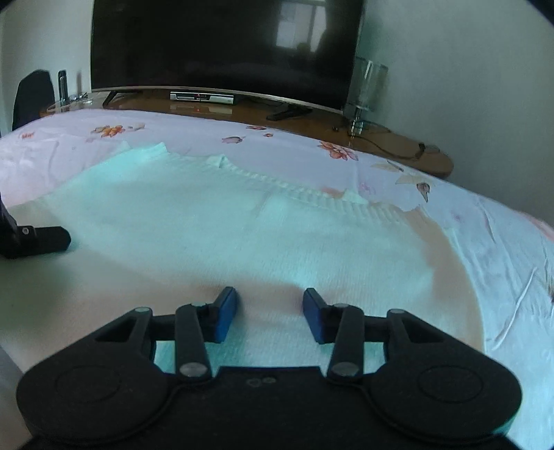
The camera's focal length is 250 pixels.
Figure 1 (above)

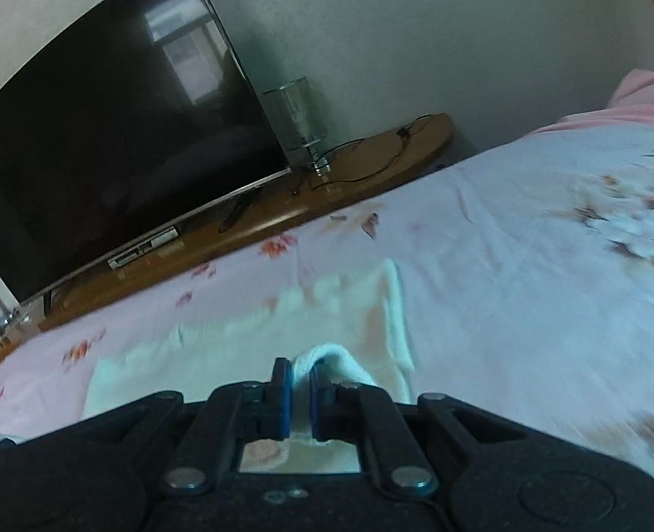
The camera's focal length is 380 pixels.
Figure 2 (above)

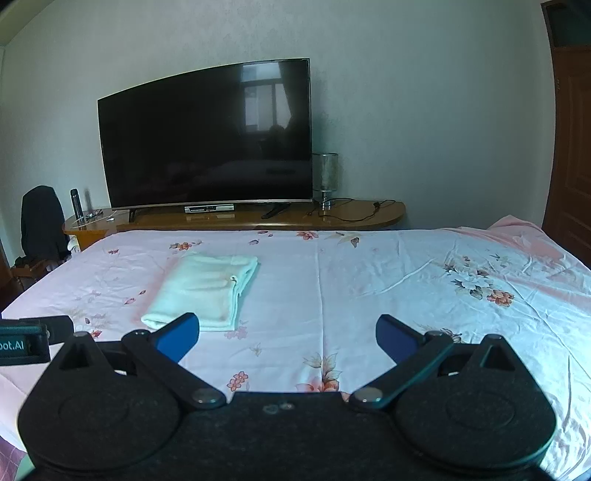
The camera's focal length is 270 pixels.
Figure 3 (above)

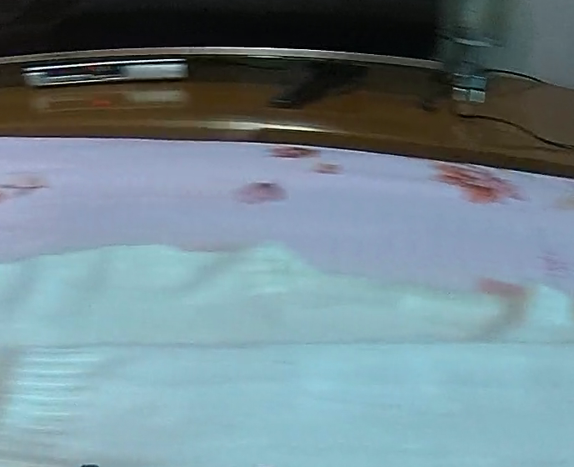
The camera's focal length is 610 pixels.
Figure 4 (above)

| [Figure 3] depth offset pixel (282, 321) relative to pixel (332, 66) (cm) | -73.4 |
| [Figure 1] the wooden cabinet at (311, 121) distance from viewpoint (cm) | 80.8 |
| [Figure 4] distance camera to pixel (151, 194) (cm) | 43.5 |
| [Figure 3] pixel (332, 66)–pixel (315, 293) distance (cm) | 127.7 |
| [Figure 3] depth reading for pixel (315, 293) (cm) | 57.1 |
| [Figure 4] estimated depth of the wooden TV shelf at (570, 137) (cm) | 84.2 |
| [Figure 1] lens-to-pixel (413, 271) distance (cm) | 19.4 |
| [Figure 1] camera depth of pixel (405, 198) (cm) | 31.1 |
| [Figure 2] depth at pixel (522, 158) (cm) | 52.2 |
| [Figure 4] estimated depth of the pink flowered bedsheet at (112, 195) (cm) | 43.0 |
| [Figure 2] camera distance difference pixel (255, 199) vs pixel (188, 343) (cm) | 63.2 |
